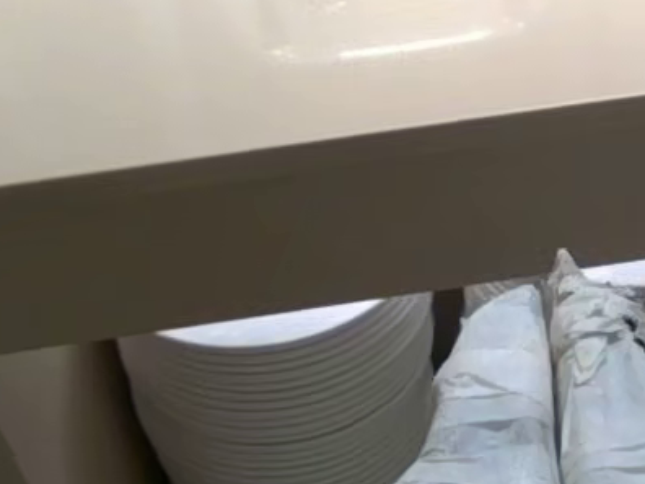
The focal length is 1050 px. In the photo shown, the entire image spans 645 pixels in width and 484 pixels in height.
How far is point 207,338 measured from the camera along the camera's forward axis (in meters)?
0.694

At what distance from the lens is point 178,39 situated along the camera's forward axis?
584mm

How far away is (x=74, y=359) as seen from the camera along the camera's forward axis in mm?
726

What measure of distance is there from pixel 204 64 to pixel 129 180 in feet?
0.313

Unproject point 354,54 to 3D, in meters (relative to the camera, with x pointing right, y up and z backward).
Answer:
(0.018, 0.092, -0.540)

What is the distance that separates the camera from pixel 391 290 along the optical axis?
53.5 centimetres

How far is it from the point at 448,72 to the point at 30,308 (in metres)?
0.234

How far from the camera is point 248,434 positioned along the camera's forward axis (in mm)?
738

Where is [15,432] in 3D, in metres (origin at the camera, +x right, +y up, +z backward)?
(-0.173, -0.111, -0.619)

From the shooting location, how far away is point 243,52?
55.8 centimetres

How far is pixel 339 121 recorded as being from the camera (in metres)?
0.487

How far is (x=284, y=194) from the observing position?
1.616 ft

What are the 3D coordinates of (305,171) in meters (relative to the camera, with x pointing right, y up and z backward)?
(-0.006, 0.030, -0.485)

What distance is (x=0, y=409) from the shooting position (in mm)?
605
